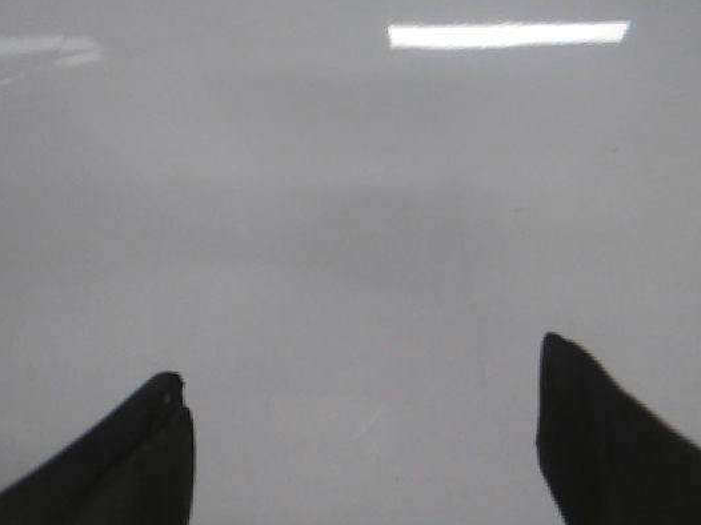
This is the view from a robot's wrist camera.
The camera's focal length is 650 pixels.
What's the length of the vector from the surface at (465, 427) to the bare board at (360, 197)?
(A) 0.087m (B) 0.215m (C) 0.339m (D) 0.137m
(D)
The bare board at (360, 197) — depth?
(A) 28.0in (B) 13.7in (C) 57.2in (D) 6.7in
(B)
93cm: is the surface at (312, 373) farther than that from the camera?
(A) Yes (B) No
(B)
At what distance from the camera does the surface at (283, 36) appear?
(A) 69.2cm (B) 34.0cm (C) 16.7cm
(B)
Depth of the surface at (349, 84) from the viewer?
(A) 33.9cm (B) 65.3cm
(A)
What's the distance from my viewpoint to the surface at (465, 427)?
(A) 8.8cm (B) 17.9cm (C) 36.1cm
(C)
